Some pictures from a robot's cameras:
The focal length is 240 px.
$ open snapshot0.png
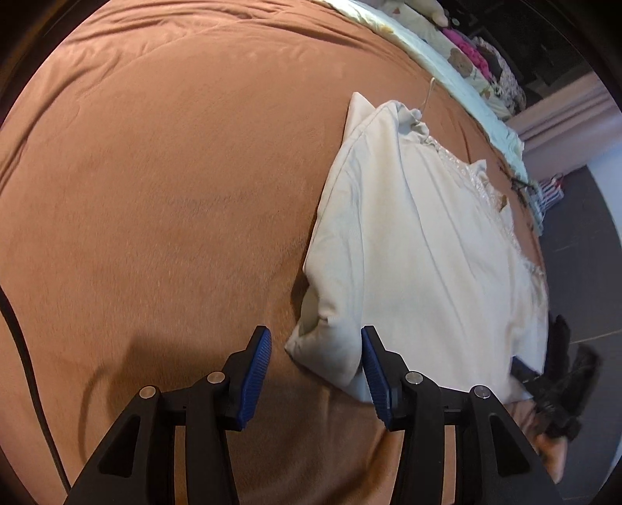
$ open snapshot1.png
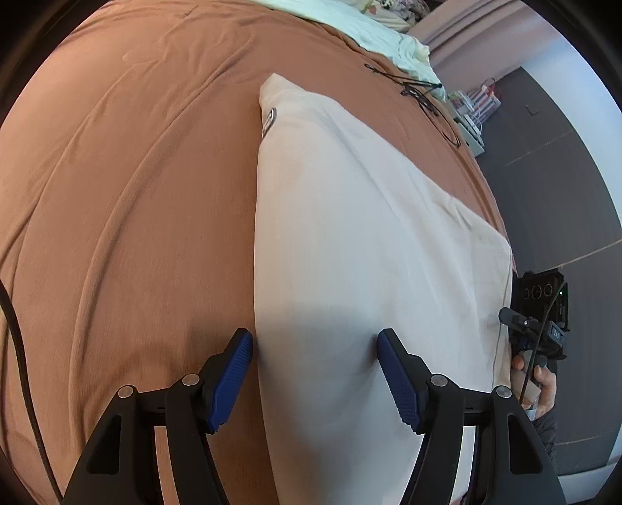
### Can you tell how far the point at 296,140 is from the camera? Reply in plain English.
The point at 296,140 appears at a camera distance of 11.9 centimeters.

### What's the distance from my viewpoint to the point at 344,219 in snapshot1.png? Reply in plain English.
The camera is separated from the point at 344,219 in snapshot1.png by 11.3 centimeters.

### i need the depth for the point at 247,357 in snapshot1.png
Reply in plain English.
The point at 247,357 in snapshot1.png is at a depth of 9.9 centimeters.

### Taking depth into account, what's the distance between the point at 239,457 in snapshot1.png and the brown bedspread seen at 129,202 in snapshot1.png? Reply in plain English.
In the real scene, the point at 239,457 in snapshot1.png and the brown bedspread seen at 129,202 in snapshot1.png are separated by 14.3 centimeters, point to point.

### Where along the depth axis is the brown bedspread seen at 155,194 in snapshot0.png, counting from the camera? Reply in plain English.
The picture puts the brown bedspread seen at 155,194 in snapshot0.png at a depth of 10.1 centimeters.

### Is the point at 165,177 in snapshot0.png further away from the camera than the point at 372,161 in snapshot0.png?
no

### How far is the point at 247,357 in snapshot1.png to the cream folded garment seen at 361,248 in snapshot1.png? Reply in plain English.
Between the point at 247,357 in snapshot1.png and the cream folded garment seen at 361,248 in snapshot1.png, the distance is 7.5 centimeters.

